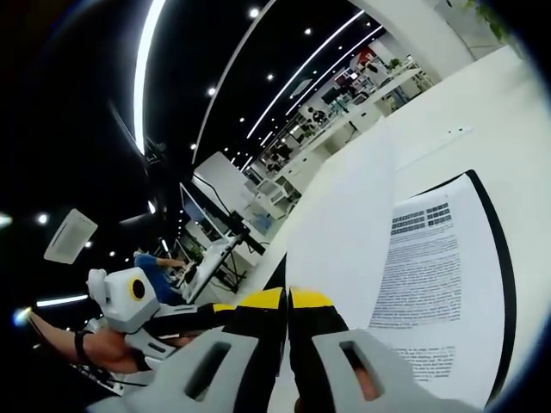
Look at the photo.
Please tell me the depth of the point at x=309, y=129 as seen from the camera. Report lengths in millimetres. 5351 mm
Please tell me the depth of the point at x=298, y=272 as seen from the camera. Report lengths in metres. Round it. 0.38 m
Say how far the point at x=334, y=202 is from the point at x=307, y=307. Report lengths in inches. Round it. 18 in
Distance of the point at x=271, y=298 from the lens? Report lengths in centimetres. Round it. 9 cm
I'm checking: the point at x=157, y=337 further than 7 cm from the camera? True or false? True
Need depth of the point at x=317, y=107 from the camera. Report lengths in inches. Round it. 213 in
